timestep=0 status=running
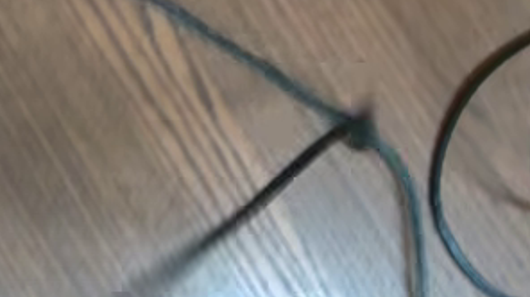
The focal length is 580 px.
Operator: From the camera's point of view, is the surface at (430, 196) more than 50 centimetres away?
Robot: No.
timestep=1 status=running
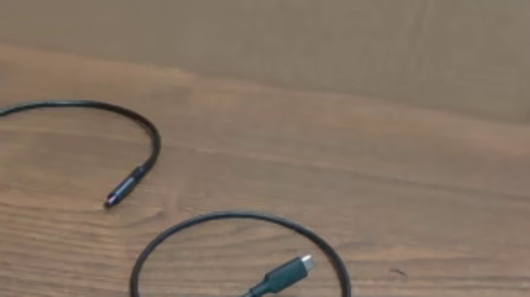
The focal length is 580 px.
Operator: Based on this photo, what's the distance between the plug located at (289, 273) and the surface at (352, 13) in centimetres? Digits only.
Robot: 33.9
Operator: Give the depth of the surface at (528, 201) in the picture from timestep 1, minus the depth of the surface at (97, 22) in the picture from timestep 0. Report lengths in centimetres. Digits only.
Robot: 21.1
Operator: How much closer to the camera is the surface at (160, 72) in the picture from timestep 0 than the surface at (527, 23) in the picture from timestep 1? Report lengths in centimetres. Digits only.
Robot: 31.4
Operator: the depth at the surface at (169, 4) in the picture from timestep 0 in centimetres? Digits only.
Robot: 29.1
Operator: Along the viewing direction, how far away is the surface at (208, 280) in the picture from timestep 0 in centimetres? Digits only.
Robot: 28.8
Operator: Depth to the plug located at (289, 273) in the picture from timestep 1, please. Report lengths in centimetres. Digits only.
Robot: 34.2
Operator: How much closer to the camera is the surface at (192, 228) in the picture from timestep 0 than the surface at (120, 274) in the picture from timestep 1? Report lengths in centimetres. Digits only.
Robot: 5.3
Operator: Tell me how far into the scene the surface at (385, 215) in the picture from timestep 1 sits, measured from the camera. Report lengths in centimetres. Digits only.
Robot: 44.2
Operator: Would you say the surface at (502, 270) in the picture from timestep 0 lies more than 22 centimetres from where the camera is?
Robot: Yes.
